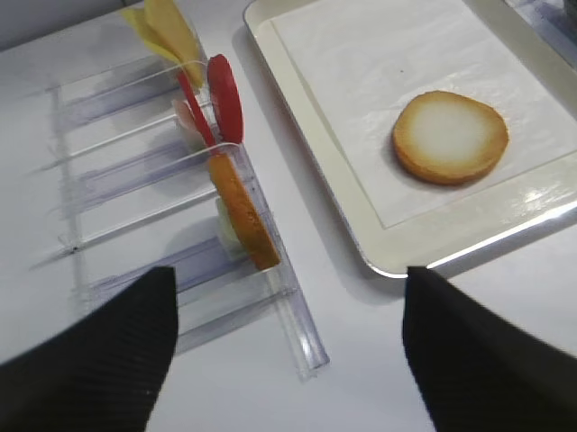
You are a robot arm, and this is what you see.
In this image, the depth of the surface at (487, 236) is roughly 36.8 cm.
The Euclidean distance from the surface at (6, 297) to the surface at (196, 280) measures 17.4 cm.
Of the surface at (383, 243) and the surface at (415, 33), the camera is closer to the surface at (383, 243).
